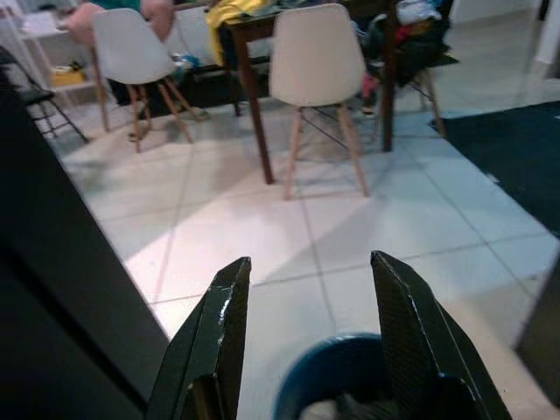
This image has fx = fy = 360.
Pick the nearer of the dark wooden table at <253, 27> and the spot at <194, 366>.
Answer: The spot at <194, 366>
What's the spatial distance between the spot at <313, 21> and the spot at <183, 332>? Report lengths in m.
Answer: Around 1.134 m
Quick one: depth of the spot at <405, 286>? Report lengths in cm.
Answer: Around 8.6 cm
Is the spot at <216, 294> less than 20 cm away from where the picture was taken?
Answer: Yes
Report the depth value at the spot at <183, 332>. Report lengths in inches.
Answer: Around 3.2 in
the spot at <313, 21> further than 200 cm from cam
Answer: No
